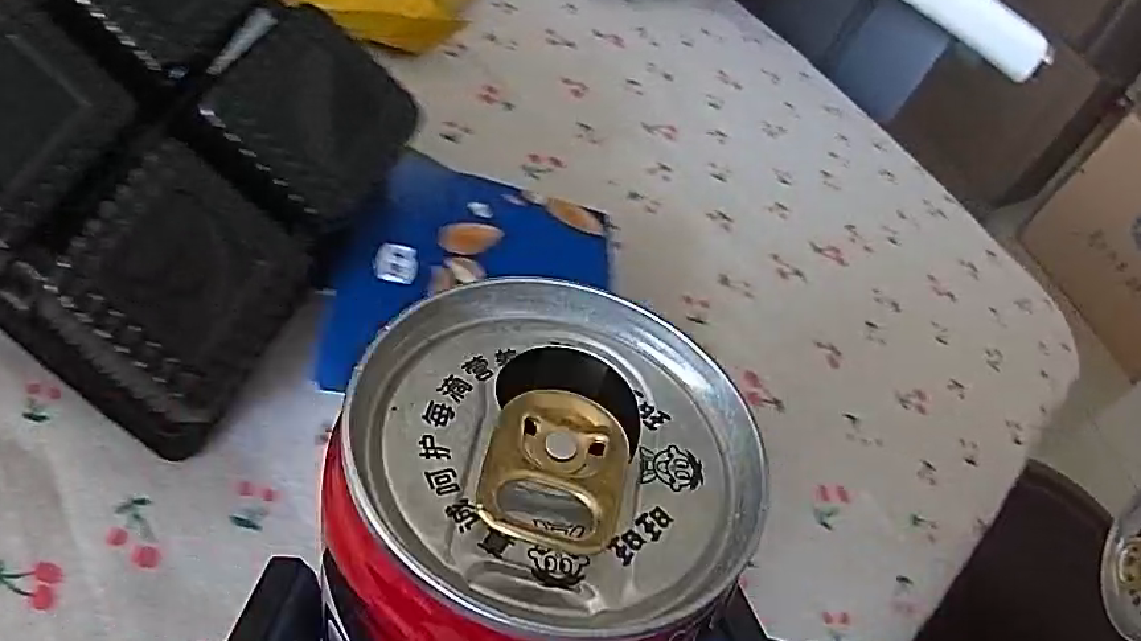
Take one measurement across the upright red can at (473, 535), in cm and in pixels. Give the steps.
Actual size ≈ 4.5 cm
Edge pixels: (320, 477), (707, 624)
Size in the image = √((707 - 320)² + (624 - 477)²) = 414 px
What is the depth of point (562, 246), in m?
0.23
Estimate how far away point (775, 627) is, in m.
0.20
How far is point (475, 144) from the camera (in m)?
0.28
